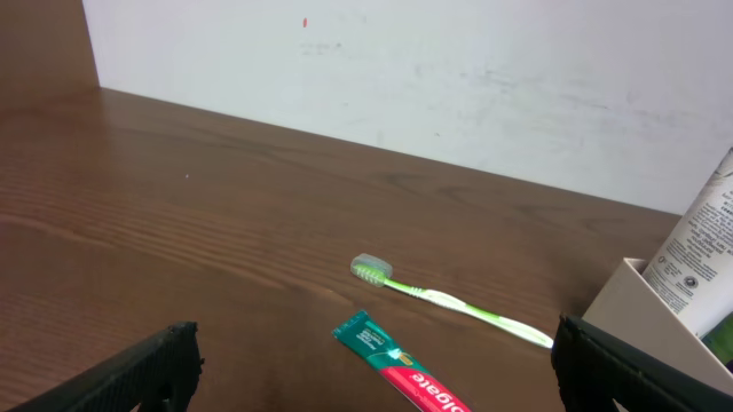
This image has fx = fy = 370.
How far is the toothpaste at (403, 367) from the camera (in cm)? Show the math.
Real span ~ 2.2 cm
Opposite edges: (391, 381), (412, 358)
Apparent span = sqrt((412 - 391)**2 + (381 - 358)**2) = 31 px
Depth = focal length * real span / apparent span = 370 * 2.2 / 31 = 26.3 cm
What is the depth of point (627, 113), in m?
0.541
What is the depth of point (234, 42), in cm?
57.6
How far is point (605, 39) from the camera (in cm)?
49.8
